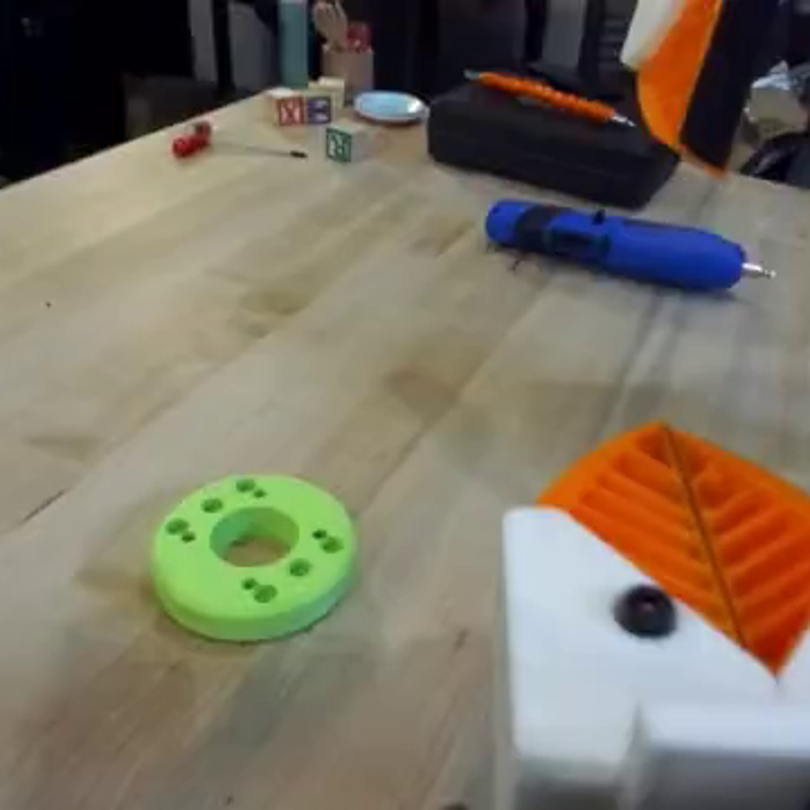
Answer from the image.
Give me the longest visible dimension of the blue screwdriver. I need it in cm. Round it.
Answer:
23 centimeters
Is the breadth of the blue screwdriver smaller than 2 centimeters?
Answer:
No
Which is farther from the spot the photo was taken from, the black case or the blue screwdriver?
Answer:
The black case
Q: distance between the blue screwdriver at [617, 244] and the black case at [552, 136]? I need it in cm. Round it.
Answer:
19 centimeters
